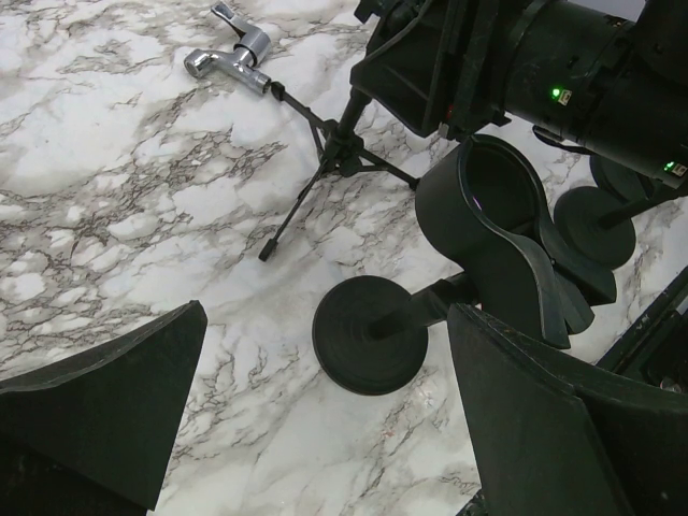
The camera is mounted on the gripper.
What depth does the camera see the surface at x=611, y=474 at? I'd estimate 6.2 centimetres.
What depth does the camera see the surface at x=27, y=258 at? I'd estimate 33.4 centimetres.
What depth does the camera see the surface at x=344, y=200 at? I'd estimate 43.2 centimetres.
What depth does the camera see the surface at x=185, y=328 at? I'd estimate 13.1 centimetres.
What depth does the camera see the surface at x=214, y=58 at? I'd estimate 43.3 centimetres.
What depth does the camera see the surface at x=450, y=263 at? I'd estimate 44.3 centimetres.
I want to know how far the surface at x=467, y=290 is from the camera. It's roughly 22.2 centimetres from the lens.
